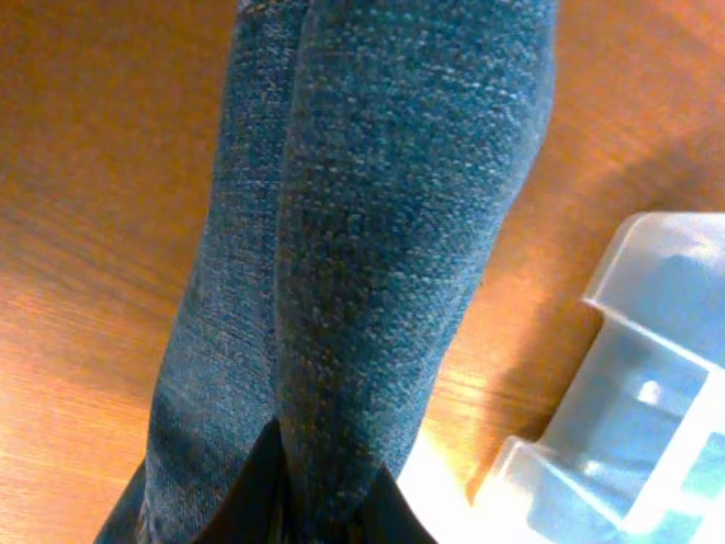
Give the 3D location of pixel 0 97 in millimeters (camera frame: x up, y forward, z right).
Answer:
(81, 212, -168)

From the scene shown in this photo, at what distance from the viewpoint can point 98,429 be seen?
26.0 centimetres

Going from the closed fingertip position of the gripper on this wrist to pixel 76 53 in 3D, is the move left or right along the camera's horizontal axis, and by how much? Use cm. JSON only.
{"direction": "left", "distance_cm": 12.5}

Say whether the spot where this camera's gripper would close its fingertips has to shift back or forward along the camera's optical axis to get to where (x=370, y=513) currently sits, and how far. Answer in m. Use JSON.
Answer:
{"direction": "back", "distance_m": 0.034}

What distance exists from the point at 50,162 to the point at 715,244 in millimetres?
341

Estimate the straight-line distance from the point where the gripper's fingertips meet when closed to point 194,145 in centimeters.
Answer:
19.3

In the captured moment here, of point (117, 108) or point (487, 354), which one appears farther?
point (487, 354)

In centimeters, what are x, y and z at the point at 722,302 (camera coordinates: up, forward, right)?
(-1.5, 25.4, 17.5)

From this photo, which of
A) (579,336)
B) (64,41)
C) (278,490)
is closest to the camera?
(278,490)

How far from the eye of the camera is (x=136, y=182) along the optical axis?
23.7cm

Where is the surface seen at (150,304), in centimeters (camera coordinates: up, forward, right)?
(-1.7, 25.3, -11.4)

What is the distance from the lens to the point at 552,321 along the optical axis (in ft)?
1.084

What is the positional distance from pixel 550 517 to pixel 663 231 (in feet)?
0.606

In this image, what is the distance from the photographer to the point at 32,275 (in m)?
0.233

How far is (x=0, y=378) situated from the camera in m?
0.239

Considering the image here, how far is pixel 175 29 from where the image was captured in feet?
0.747

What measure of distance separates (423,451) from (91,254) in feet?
0.770

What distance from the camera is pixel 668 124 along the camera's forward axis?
1.055 feet

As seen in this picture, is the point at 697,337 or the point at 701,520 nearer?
the point at 701,520

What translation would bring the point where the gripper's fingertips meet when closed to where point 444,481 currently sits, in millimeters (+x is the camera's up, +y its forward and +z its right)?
(-107, 241, 64)

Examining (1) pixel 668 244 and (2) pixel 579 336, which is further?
(2) pixel 579 336

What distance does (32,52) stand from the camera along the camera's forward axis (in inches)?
8.35

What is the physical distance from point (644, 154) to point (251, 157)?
30.0 centimetres

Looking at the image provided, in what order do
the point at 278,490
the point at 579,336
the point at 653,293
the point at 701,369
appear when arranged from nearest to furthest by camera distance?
the point at 278,490
the point at 701,369
the point at 653,293
the point at 579,336

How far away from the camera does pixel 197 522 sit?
0.127 meters

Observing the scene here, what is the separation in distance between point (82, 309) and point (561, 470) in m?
0.294

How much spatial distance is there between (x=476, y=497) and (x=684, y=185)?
25.0 centimetres
